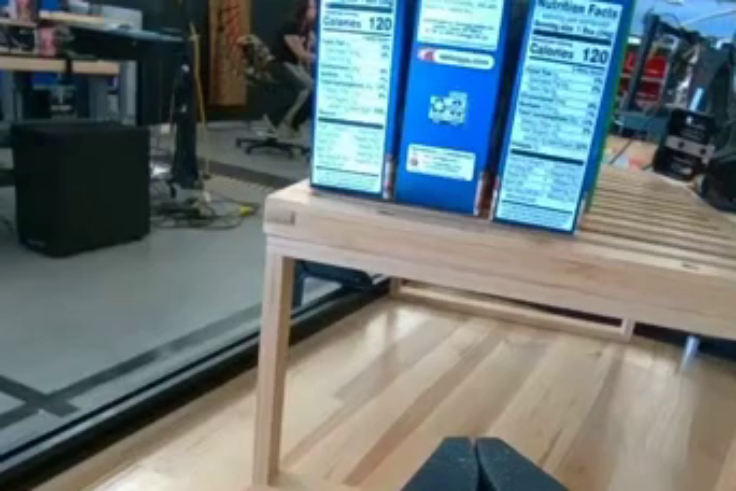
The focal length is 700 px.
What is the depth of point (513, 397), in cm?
55.4
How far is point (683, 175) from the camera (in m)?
0.583
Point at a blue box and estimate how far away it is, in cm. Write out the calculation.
Pixel: (463, 52)
Edge pixels: (407, 74), (503, 87)
Size in pixels = √((503 - 407)² + (87 - 74)²) = 97 px
True size ≈ 4.4 cm
Distance = focal length × true size / size in pixels = 700 × 4.4 / 97 = 31.8 cm
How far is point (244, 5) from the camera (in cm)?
501.4
